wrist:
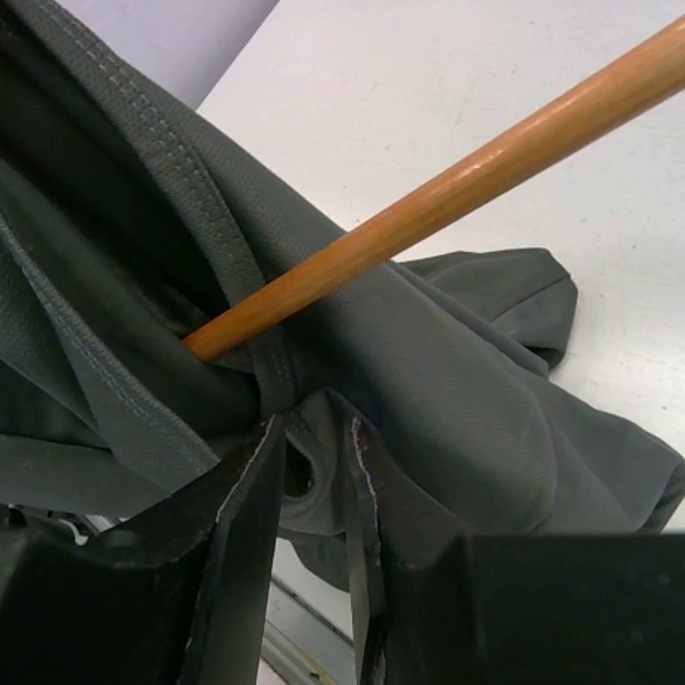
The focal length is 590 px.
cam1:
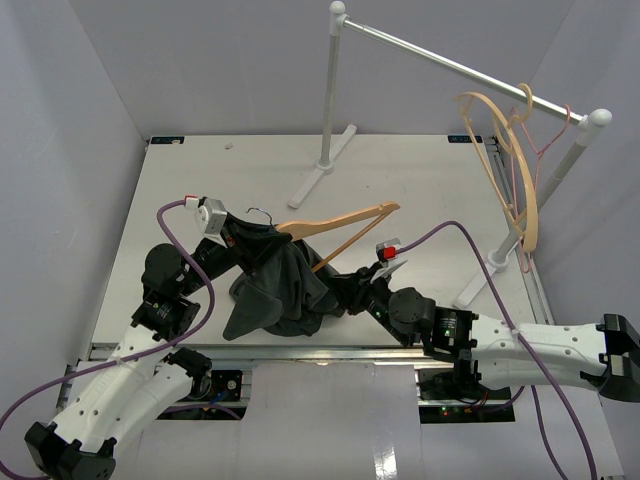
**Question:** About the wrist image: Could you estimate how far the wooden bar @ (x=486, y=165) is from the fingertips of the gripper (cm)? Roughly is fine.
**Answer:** 8 centimetres.

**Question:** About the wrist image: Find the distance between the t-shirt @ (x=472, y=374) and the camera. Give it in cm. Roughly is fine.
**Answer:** 18 centimetres.

